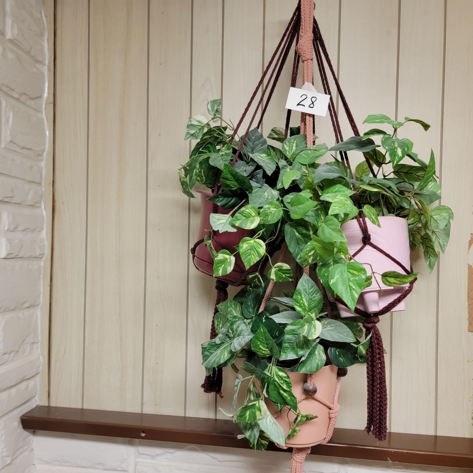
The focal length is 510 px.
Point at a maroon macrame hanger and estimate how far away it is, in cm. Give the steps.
Position in the image: (370, 319)
Endpoints: (316, 21), (384, 438)
Size in the image = sqrt((384 - 316)**2 + (438 - 21)**2) = 423 px
Real size ~ 79.5 cm
Depth = focal length * real size / size in the image = 510 * 79.5 / 423 = 95.9 cm
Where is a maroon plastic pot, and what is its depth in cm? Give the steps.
Position in the image: (221, 244)
Endpoints: (196, 191), (242, 283)
Size in the image = sqrt((242 - 196)**2 + (283 - 191)**2) = 103 px
Real size ~ 21.3 cm
Depth = focal length * real size / size in the image = 510 * 21.3 / 103 = 105.5 cm
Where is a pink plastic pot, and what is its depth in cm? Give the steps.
Position in the image: (379, 261)
Endpoints: (372, 313), (383, 216)
Size in the image = sqrt((383 - 372)**2 + (313 - 216)**2) = 98 px
Real size ~ 18.1 cm
Depth = focal length * real size / size in the image = 510 * 18.1 / 98 = 94.2 cm
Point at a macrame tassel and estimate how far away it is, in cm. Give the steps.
Position in the image: (376, 381)
Endpoints: (373, 316), (379, 439)
Size in the image = sqrt((379 - 373)**2 + (439 - 316)**2) = 123 px
Real size ~ 23.1 cm
Depth = focal length * real size / size in the image = 510 * 23.1 / 123 = 95.8 cm
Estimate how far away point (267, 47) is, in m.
1.24
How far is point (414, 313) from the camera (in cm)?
120.4
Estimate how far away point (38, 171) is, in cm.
129.9
